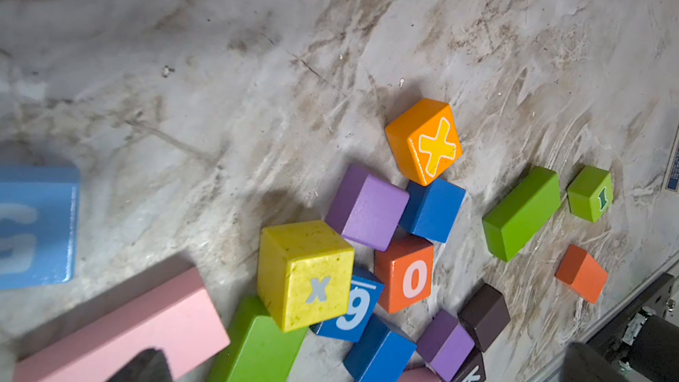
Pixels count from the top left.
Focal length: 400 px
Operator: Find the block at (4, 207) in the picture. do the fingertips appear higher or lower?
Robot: The fingertips are lower in the picture.
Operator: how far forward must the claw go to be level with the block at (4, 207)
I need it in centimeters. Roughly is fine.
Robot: The block at (4, 207): 3 centimeters.
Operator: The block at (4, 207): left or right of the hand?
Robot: Hmm, left.
